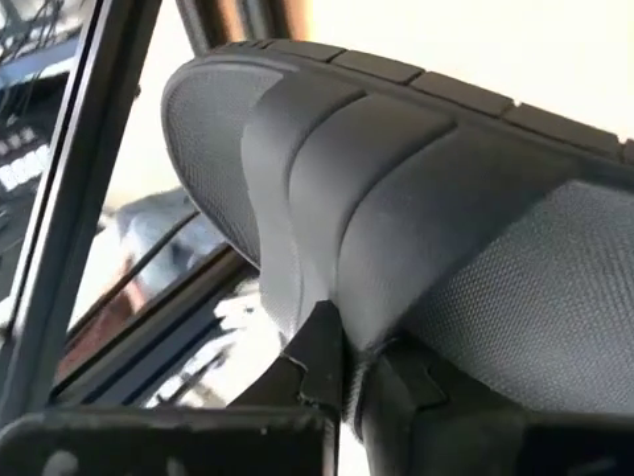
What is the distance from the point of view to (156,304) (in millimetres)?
240

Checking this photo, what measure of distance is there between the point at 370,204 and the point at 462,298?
0.094 feet

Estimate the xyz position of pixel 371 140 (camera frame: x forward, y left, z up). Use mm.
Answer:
(96, -12, 22)

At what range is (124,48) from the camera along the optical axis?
171 millimetres

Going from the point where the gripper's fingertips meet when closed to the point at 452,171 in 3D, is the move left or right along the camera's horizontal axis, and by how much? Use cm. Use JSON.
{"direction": "right", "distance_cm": 2.3}

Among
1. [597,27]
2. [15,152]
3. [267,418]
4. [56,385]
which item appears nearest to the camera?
[267,418]

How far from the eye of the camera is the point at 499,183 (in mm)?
85

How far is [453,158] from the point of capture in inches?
3.50

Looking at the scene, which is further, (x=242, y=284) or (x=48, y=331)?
(x=242, y=284)

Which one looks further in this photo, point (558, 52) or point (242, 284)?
point (242, 284)

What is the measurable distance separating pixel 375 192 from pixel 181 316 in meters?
0.183

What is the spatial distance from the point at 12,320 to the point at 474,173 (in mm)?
198

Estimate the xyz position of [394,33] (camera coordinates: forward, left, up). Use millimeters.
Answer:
(203, -36, 96)

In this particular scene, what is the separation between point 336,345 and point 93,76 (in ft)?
0.511

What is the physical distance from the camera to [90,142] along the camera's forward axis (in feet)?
0.570

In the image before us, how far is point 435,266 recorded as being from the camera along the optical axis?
0.084m

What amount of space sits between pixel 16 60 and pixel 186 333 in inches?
53.72

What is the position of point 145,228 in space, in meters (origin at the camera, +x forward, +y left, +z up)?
(1.628, 0.668, 0.038)

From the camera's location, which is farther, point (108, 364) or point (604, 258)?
point (108, 364)

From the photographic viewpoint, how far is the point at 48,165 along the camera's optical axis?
18.3cm

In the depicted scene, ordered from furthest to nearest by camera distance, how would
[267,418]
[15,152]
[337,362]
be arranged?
[15,152] > [337,362] > [267,418]

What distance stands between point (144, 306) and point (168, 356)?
32mm

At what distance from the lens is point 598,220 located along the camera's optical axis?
8.5 centimetres

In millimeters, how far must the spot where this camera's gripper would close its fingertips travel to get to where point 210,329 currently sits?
166

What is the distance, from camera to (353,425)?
0.273 ft

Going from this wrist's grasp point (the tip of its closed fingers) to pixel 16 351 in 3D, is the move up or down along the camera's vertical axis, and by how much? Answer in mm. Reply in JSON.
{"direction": "down", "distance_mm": 30}

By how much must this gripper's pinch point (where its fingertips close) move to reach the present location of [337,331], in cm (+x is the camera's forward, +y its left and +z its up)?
(-2.4, 0.0, 0.1)
